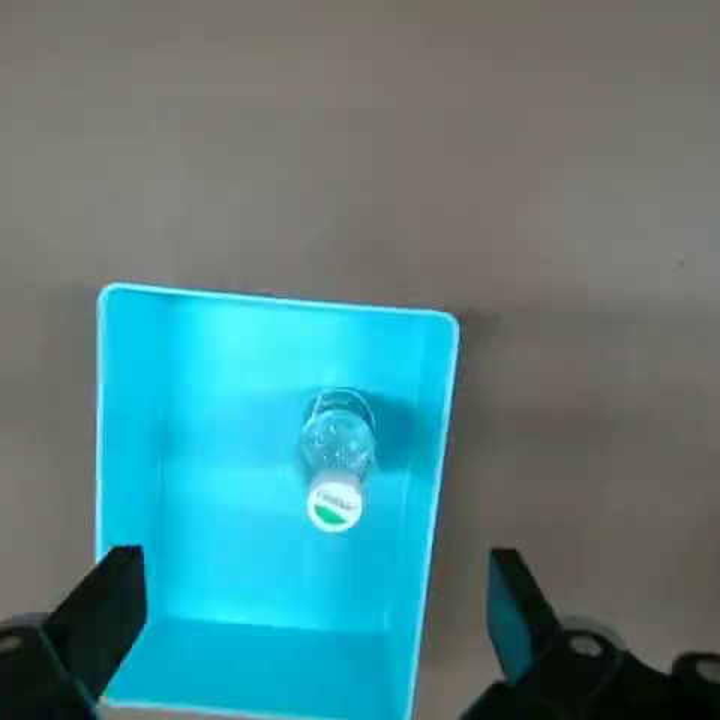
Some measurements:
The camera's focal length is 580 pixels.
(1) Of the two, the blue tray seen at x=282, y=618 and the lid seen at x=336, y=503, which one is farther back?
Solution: The blue tray.
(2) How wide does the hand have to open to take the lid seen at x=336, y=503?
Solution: 30 millimetres.
